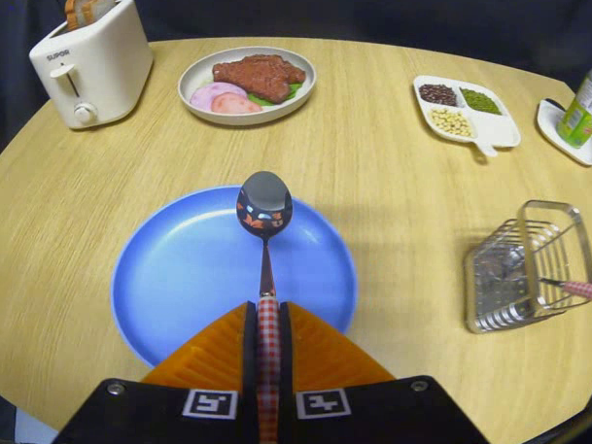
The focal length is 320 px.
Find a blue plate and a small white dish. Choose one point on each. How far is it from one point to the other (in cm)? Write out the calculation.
Blue plate: at (189, 260), depth ~ 26.9 cm
Small white dish: at (197, 76), depth ~ 47.0 cm
Difference across the image ~ 27.2 cm
Depth difference = 47.0 - 26.9 = 20.1 cm
Total distance = sqrt(difference across the image**2 + depth difference**2) = sqrt(27.2**2 + 20.1**2) = 33.8 cm
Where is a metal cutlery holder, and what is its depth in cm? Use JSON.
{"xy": [535, 254], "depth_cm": 15.1}
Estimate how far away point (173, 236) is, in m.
0.283
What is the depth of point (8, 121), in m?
0.662
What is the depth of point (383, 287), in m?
0.247
